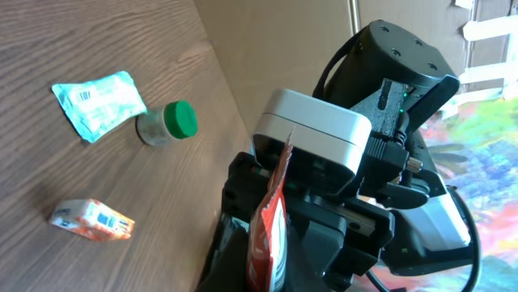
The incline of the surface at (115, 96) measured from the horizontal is 10°.
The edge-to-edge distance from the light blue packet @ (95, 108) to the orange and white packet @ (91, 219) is 88 mm.
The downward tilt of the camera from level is 17°.
